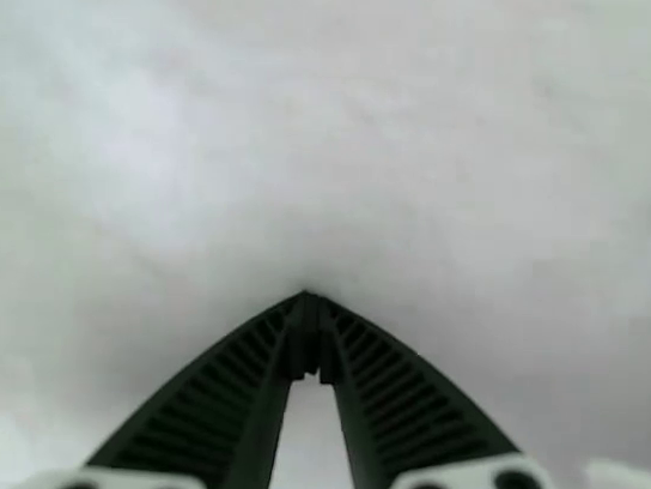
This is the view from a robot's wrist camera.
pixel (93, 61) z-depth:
14 centimeters
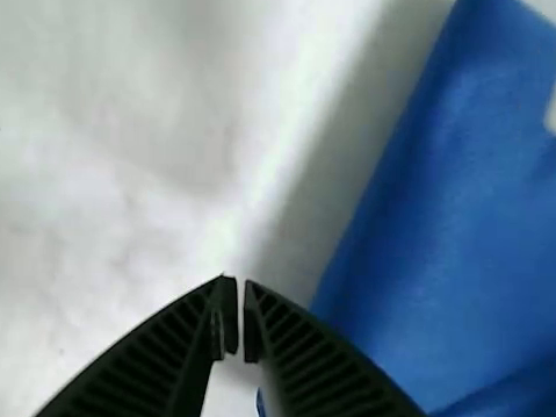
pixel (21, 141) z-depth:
13 centimeters
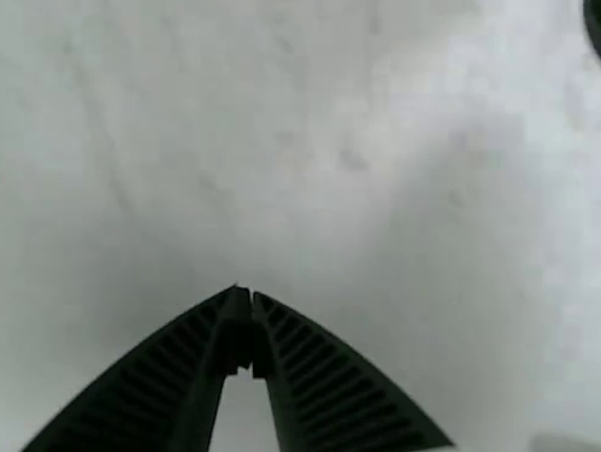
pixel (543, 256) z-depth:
15 centimeters
